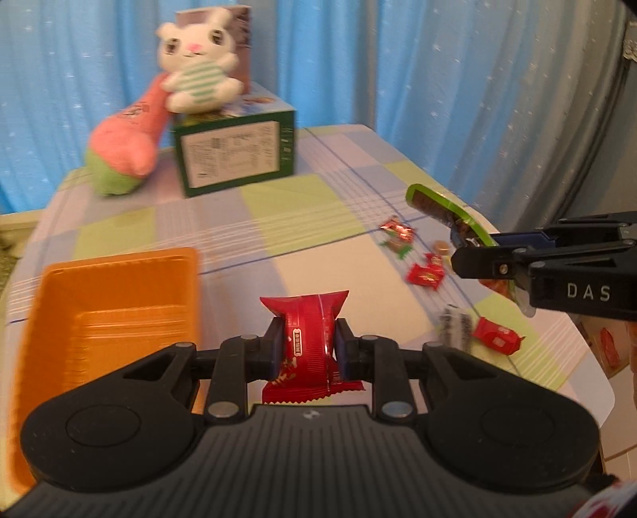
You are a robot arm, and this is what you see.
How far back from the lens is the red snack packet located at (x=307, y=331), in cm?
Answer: roughly 13.7 cm
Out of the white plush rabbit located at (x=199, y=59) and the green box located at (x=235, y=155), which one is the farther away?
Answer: the green box
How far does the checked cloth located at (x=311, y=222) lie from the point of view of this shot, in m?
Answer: roughly 0.438 m
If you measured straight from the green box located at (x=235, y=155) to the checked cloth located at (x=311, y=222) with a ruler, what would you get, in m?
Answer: roughly 0.168 m
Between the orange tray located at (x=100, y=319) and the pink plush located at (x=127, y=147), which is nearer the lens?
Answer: the orange tray
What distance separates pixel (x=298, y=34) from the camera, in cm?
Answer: roughly 62.2 cm
